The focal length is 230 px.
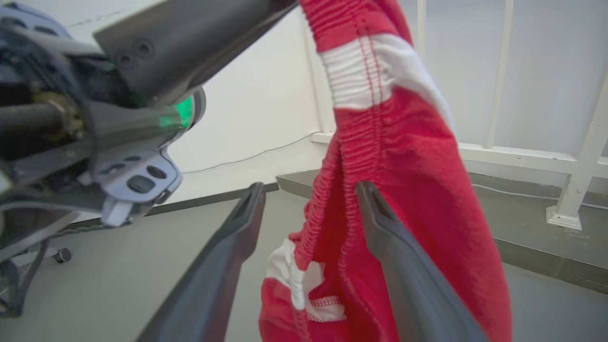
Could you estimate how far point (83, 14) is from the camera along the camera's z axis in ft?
2.417

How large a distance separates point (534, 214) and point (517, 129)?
0.298m

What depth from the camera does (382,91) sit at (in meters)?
0.096

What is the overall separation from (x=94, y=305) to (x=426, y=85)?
1.035 meters

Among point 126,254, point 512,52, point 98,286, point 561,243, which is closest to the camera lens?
point 561,243

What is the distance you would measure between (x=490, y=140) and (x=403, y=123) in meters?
0.705

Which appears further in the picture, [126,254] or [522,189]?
[126,254]

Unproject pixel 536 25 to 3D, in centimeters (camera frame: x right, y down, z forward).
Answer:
(66.0, -41.0, 61.8)

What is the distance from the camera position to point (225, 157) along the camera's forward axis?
102.5cm

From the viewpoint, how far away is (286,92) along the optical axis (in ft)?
3.089

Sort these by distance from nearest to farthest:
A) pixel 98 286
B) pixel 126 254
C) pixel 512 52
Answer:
1. pixel 512 52
2. pixel 98 286
3. pixel 126 254

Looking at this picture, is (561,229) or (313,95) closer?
(561,229)

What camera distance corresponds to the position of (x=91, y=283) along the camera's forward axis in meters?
0.783

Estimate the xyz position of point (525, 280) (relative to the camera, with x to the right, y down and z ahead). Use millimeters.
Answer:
(542, 271, 542)

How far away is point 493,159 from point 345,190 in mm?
711

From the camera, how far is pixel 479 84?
76.9 centimetres

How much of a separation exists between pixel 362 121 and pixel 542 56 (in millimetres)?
913

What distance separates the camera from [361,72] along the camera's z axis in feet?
0.303

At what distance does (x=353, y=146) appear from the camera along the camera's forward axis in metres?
0.106

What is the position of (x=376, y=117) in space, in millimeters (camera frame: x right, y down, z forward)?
(32, -23, 100)

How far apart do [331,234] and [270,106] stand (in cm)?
88.7

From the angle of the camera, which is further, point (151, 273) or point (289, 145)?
point (289, 145)

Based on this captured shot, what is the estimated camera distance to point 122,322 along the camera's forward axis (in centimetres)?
62.6
